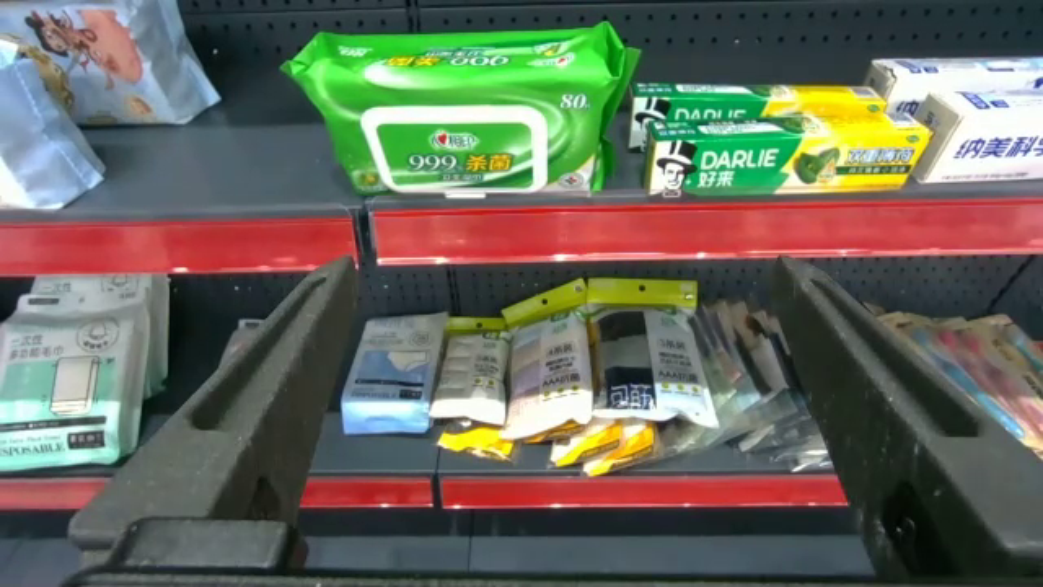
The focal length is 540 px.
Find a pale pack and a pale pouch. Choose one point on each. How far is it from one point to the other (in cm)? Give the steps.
Pale pack: at (983, 123), depth ≈ 37.2 cm
Pale pouch: at (118, 287), depth ≈ 77.5 cm
Difference across the image ≈ 91.2 cm
Depth difference = 77.5 - 37.2 = 40.3 cm
Distance = √(difference across the image² + depth difference²) = √(91.2² + 40.3²) = 99.7 cm
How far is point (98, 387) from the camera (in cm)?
71.3
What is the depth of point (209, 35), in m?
0.593
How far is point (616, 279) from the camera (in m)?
0.781
